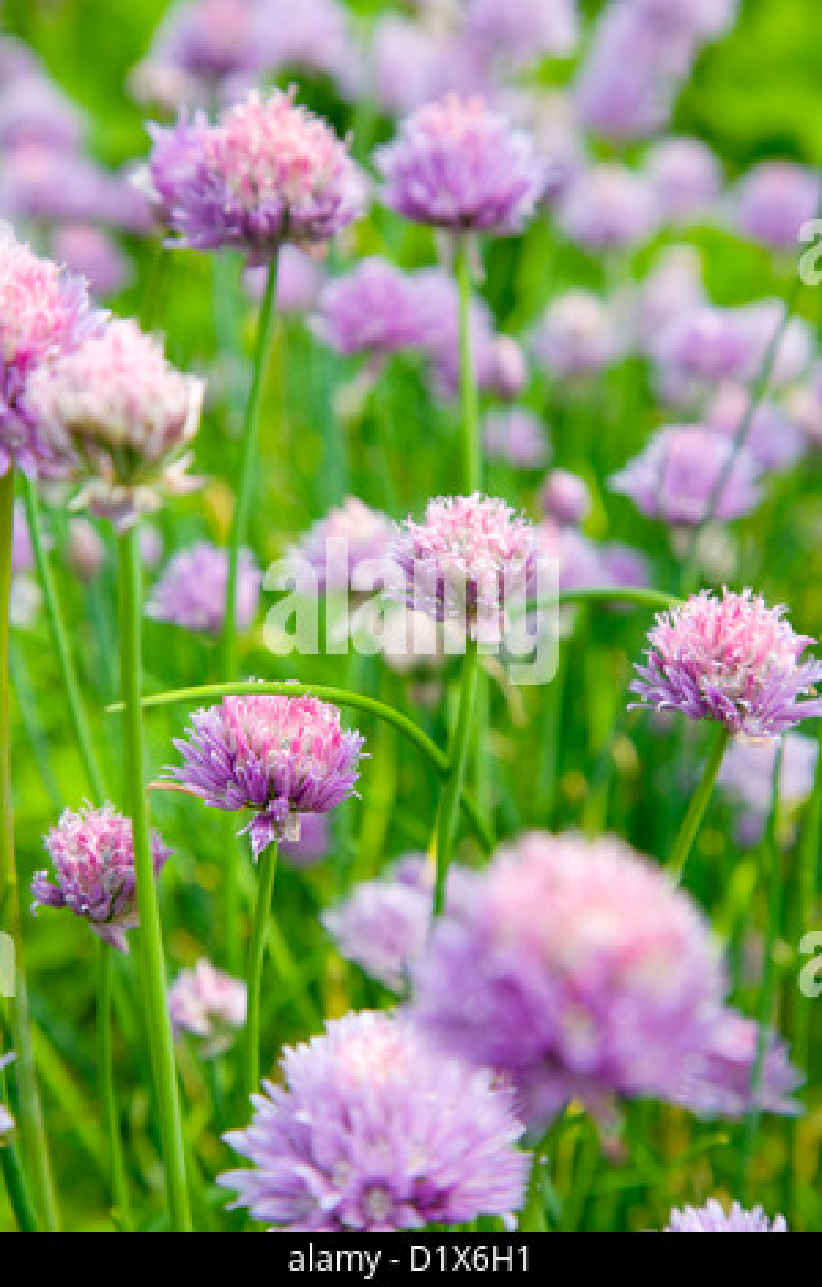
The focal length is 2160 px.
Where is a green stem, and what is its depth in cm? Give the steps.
Location: (146, 883)
Edge pixels: (124, 538), (179, 1228)
Span in the image = sqrt((179 - 124)^2 + (1228 - 538)^2) = 692 px
Physical span ≈ 12.0 cm
Distance from the camera = focal length * physical span / span in the image = 2160 * 12.0 / 692 = 37.5 cm
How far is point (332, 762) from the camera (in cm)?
38.1
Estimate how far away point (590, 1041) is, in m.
0.272
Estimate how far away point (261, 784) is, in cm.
37.9
